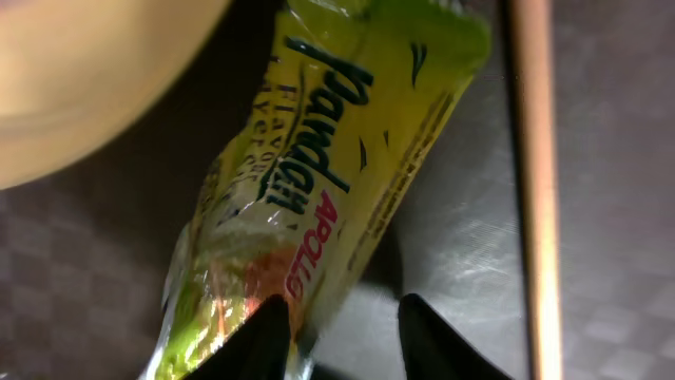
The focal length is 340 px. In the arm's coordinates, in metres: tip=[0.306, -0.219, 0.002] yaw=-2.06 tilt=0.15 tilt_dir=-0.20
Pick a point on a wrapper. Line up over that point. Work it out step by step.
Wrapper: at (375, 61)
Where the gripper would land: (338, 288)
Offset right in the image ≈ 0.008 m
Offset up in the image ≈ 0.066 m
Image right, in the arm's axes = (cos(yaw), sin(yaw)) = (cos(-2.06), sin(-2.06)) = (-0.470, -0.883)
Image up, in the arm's axes = (-sin(yaw), cos(yaw)) = (0.883, -0.470)
Move = offset right × image right + offset up × image up = 0.008 × (-0.470, -0.883) + 0.066 × (0.883, -0.470) = (0.055, -0.038) m
Target = tip + move = (0.306, -0.219) + (0.055, -0.038) = (0.361, -0.257) m
Distance to move = √(0.055² + (-0.038)²) = 0.067 m
Lined up already (within 0.02 m)? 0.067 ≥ 0.02, so no
